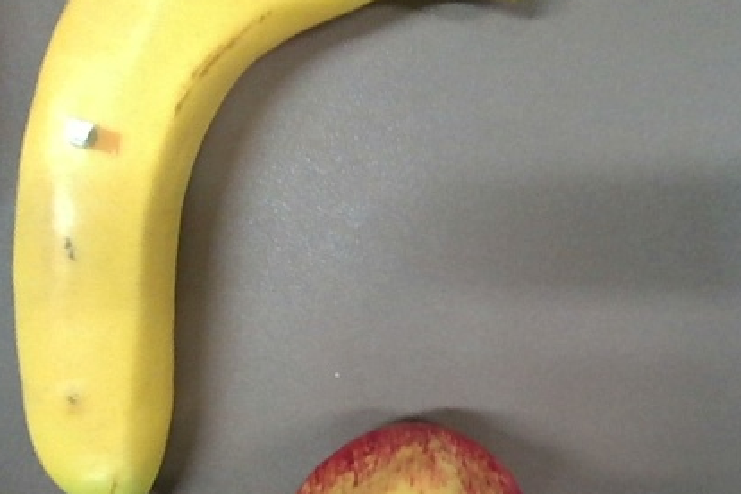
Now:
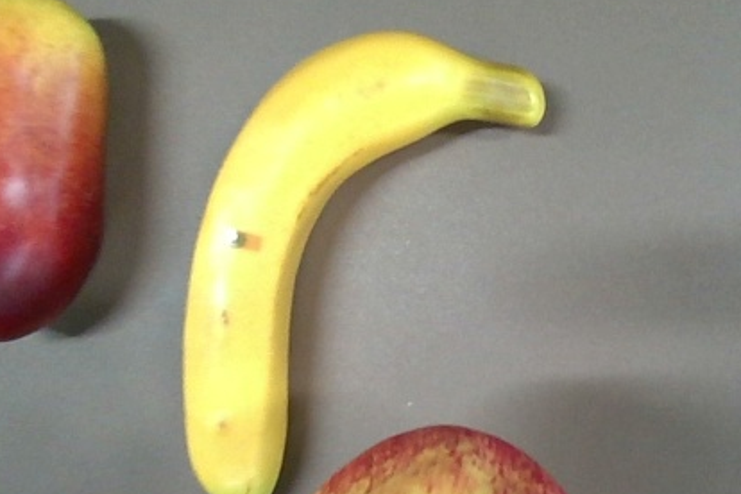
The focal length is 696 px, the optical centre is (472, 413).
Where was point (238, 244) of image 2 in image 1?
[86, 142]
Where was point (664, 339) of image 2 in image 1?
[672, 305]
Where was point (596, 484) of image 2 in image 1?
[573, 485]
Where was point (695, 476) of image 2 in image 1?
[696, 481]
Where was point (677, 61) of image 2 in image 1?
out of view
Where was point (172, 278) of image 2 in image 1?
[12, 190]
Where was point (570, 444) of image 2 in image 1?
[542, 435]
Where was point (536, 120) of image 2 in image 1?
out of view
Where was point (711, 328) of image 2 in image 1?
[732, 294]
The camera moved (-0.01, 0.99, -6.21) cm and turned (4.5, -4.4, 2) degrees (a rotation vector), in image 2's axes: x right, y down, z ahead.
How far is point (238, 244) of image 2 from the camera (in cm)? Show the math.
Match in image 1: (86, 142)
Lens distortion: small
Without the rotation = (86, 142) rotated by (-4.5, 4.4, -2) degrees = (154, 224)
Shift in x = 154 − 238 = -84 px
Pixels from centre = 154 − 472 = -318 px
Depth = (focal length × move right − pixels from centre × move ahead) ÷ shift = (696 × (-0.01) − (-318) × (-6.21)) ÷ (-84) = (-6.96 − 1974.78) ÷ (-84) = -1981.74 ÷ (-84) = 23.6 cm
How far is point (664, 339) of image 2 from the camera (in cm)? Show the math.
Match in image 1: (672, 305)
Lens distortion: small
Without the rotation = (672, 305) rotated by (-4.5, 4.4, -2) degrees = (726, 350)
Shift in x = 726 − 664 = 62 px
Pixels from centre = 726 − 472 = 254 px
Depth = (focal length × move right − pixels from centre × move ahead) ÷ shift = (696 × (-0.01) − 254 × (-6.21)) ÷ 62 = (-6.96 − (-1577.34)) ÷ 62 = 1570.38 ÷ 62 = 25.3 cm
